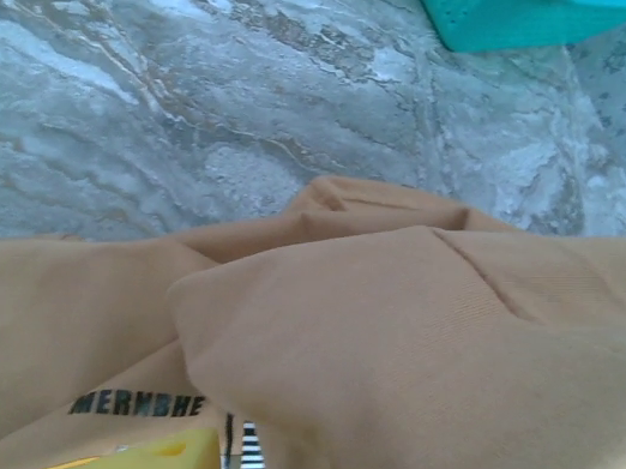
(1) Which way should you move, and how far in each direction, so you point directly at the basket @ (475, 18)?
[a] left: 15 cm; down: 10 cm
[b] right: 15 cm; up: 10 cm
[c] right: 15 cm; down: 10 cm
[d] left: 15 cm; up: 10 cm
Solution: b
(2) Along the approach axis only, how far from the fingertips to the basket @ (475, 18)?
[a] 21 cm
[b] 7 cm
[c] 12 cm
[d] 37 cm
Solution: d
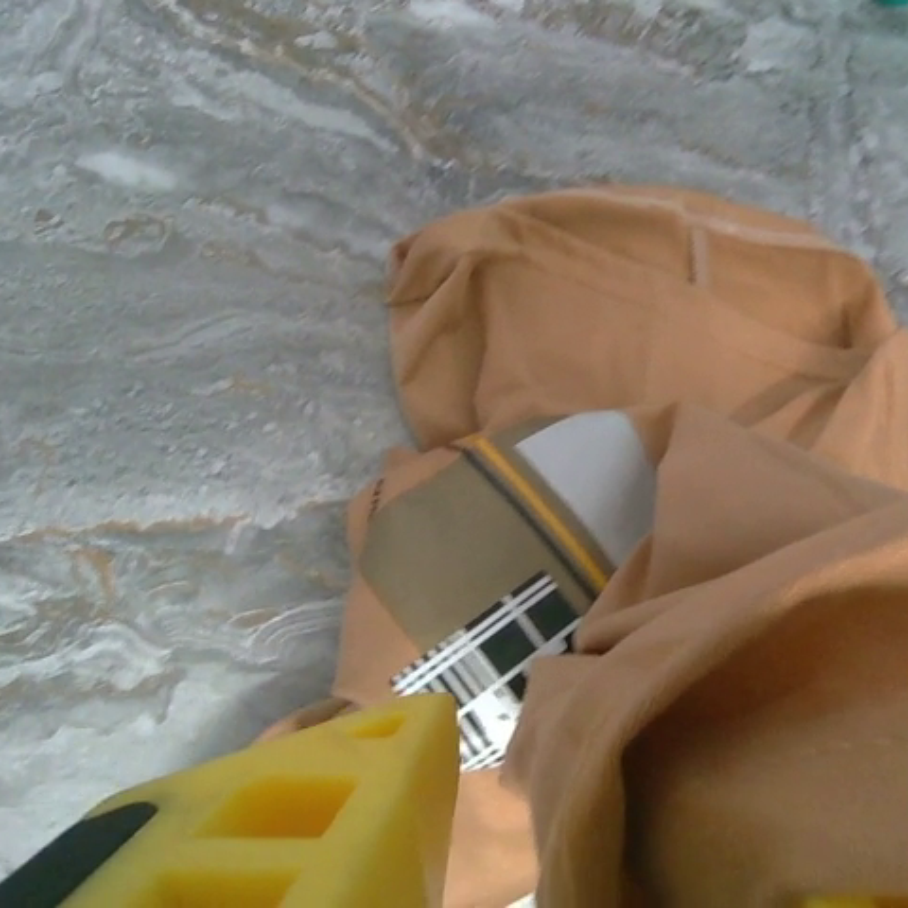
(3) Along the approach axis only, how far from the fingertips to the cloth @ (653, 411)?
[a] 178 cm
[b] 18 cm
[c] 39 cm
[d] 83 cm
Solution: b
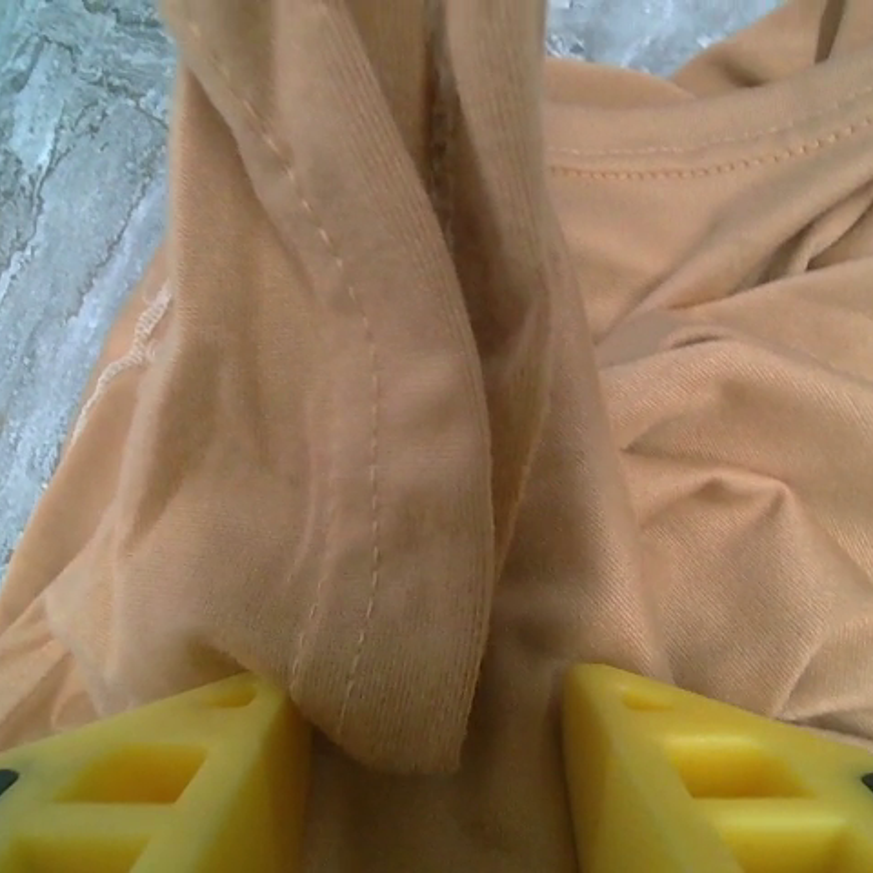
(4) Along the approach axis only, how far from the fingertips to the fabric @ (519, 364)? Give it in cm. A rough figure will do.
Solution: 1 cm
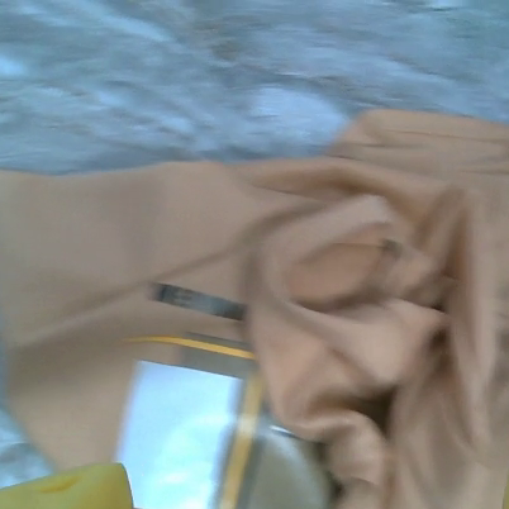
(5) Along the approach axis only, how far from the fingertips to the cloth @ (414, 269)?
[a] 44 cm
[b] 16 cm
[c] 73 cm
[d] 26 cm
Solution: b
